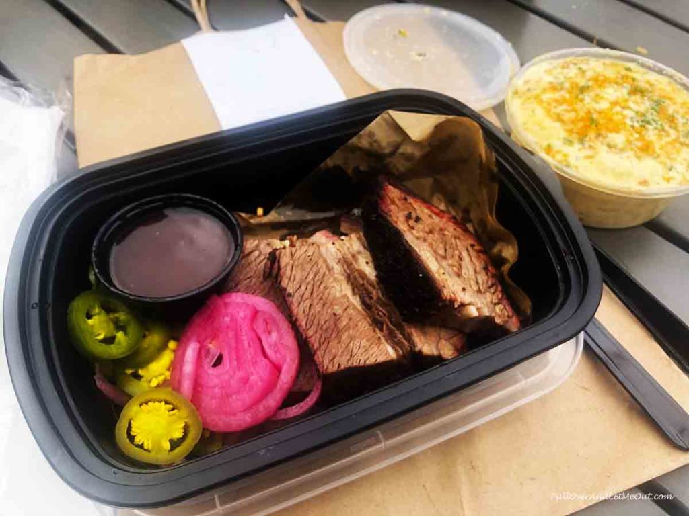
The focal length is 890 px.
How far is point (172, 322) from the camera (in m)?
0.36
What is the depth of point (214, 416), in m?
0.34
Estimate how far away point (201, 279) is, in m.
0.36
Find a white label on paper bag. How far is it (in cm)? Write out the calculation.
Location: (260, 73)
Endpoints: (192, 62), (339, 85)
Size in the image = sqrt((339 - 192)^2 + (85 - 62)^2) = 149 px
Real size ≈ 8.5 cm
Depth = focal length * real size / size in the image = 890 * 8.5 / 149 = 50.8 cm
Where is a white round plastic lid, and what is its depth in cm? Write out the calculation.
Location: (430, 53)
Endpoints: (344, 32), (514, 72)
Size in the image = sqrt((514 - 344)^2 + (72 - 32)^2) = 175 px
Real size ≈ 10.5 cm
Depth = focal length * real size / size in the image = 890 * 10.5 / 175 = 53.4 cm
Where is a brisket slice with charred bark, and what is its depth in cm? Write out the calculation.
Location: (341, 315)
Endpoints: (299, 239), (379, 385)
Size in the image = sqrt((379 - 299)^2 + (385 - 239)^2) = 166 px
Real size ≈ 6.7 cm
Depth = focal length * real size / size in the image = 890 * 6.7 / 166 = 35.9 cm
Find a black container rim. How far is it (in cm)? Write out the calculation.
Location: (167, 203)
Endpoints: (91, 254), (241, 228)
Size in the image = sqrt((241 - 91)^2 + (254 - 228)^2) = 152 px
Real size ≈ 6.3 cm
Depth = focal length * real size / size in the image = 890 * 6.3 / 152 = 36.9 cm
